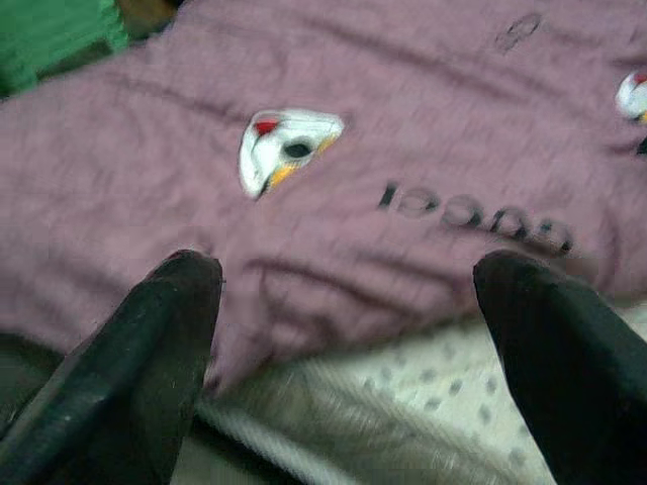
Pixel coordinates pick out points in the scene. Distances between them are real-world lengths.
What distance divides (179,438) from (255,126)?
0.850 feet

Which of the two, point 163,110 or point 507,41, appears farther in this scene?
point 507,41

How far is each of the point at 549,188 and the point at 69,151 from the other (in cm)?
29.9

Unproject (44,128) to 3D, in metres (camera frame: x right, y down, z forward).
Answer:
(-0.199, -0.077, 0.294)

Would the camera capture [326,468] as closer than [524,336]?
No

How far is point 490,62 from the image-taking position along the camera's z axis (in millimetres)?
383

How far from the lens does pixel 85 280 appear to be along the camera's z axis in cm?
22.1

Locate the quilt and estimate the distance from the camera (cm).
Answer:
[403, 130], 25.1 cm

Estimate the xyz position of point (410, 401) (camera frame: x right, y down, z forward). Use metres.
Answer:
(0.047, 0.090, 0.226)

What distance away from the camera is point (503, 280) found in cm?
9.0

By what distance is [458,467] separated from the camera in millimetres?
214

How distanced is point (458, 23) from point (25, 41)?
0.921 m

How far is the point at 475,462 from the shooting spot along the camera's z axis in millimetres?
213

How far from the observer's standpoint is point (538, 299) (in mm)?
75

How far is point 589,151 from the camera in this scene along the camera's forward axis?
23.0 cm

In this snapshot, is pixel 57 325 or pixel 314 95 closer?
pixel 57 325

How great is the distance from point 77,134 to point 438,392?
0.956 feet

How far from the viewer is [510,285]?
8.7 centimetres
